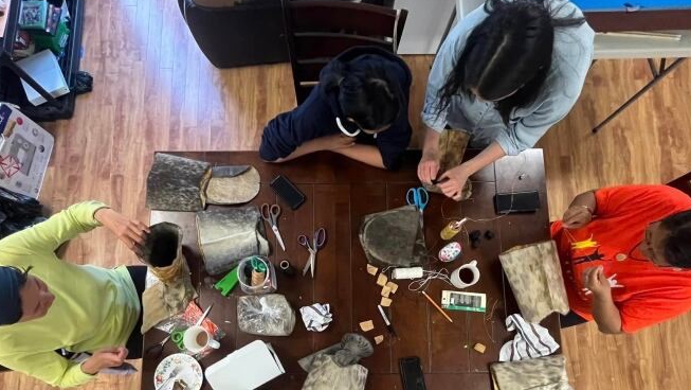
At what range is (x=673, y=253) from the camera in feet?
4.63

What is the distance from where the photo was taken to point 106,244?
263cm

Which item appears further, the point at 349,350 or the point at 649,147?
the point at 649,147

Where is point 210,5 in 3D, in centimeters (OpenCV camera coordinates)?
(-69, -97, 242)

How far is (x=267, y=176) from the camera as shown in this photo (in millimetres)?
1788

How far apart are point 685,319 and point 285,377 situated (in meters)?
2.24

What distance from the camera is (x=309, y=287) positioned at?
1.69 meters

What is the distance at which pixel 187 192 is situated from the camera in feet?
5.66

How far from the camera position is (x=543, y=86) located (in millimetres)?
1446

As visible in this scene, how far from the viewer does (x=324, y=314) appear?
1642 millimetres

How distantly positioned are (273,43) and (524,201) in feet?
5.58

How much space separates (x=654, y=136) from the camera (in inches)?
111

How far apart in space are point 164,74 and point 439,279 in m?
2.19

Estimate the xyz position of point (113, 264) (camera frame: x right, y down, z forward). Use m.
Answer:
(-1.29, 0.39, 2.60)

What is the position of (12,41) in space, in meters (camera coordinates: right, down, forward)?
(-1.62, -0.74, 2.29)

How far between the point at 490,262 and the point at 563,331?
1.10 m

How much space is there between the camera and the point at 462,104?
1.78 m

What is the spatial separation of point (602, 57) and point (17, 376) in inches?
127

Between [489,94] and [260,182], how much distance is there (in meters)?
0.87

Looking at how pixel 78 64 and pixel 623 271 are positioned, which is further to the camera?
pixel 78 64
